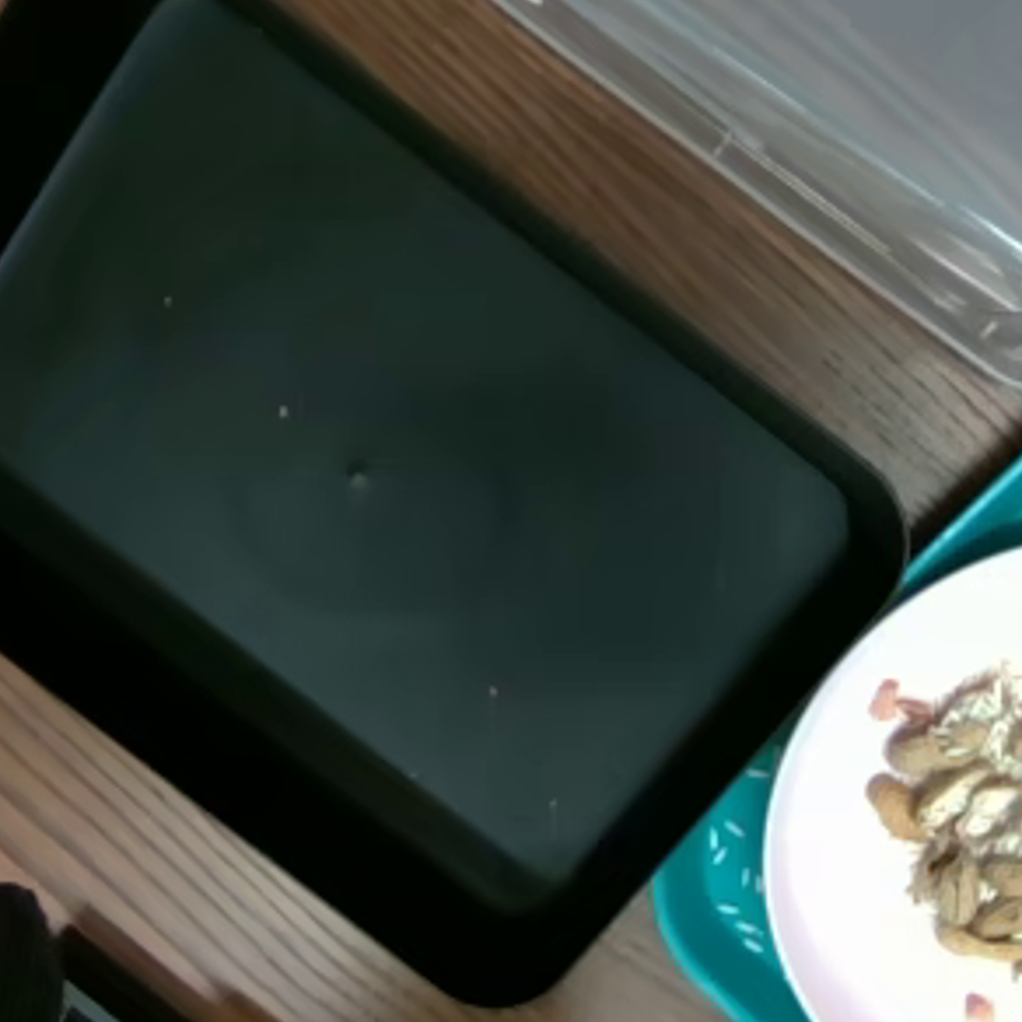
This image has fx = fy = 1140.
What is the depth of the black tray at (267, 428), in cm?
33.3
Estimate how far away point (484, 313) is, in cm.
32.3
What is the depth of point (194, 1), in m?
0.32
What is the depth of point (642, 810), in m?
0.34
